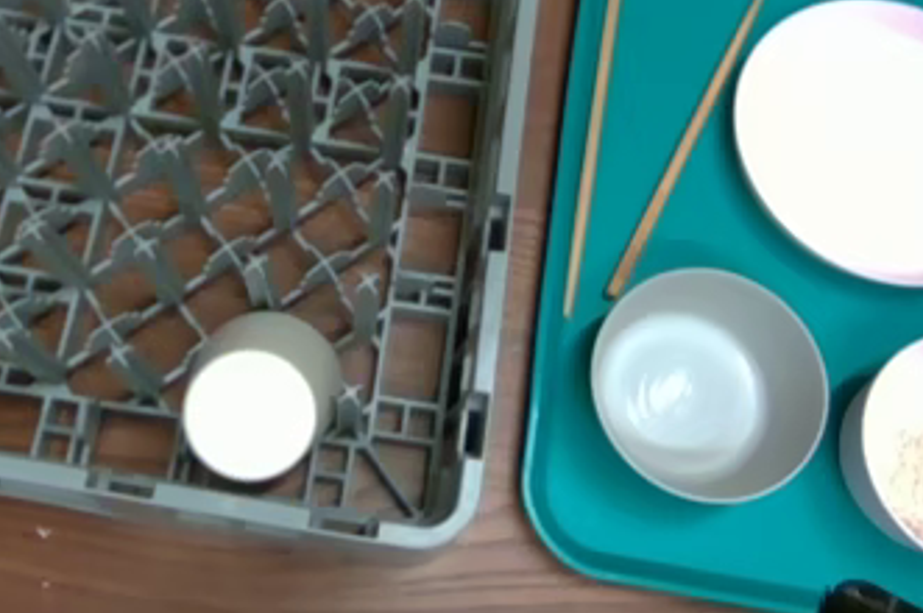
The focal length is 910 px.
- Could you check which is nearer to the camera, the bowl at (709, 394) or the small cup at (263, 383)?
A: the bowl
B: the small cup
- B
- Please work out how wide the bowl at (709, 394) is.
A: 11.7 centimeters
B: 3.5 centimeters
C: 6.4 centimeters
- A
- i need the depth for the teal tray at (759, 555)
A: 21.9 centimeters
B: 102.9 centimeters
C: 10.1 centimeters
D: 47.5 centimeters
- D
